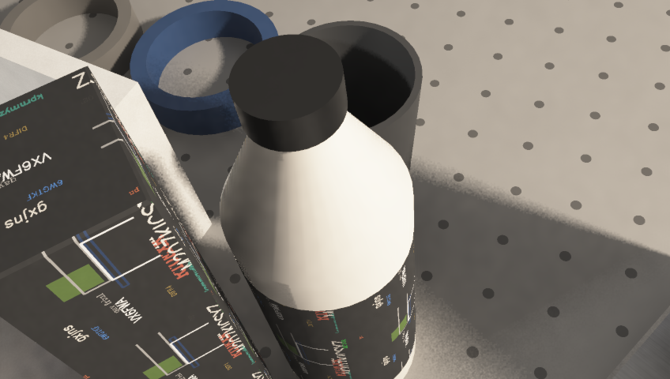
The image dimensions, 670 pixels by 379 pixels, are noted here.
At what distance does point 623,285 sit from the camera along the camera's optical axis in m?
0.33

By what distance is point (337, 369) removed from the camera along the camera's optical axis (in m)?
0.27

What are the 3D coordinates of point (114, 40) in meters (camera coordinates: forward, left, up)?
(0.437, 0.146, 0.098)

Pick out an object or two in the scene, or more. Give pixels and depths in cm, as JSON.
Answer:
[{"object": "bottle", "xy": [320, 216], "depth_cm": 19.0}]

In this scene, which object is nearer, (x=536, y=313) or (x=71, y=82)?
(x=71, y=82)

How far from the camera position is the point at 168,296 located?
163mm

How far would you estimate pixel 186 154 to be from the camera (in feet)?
1.34

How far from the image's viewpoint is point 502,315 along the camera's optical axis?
1.086ft

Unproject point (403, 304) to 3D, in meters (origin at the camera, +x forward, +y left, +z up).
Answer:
(0.250, -0.026, -0.043)

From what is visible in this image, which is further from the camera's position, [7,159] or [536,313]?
[536,313]

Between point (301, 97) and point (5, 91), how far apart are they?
0.759 ft

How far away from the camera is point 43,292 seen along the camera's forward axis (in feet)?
0.45

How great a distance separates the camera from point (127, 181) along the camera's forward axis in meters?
0.14

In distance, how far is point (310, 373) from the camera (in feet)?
0.93

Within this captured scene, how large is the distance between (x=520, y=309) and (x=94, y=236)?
0.25 m

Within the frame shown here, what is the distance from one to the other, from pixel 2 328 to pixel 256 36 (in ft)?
0.83
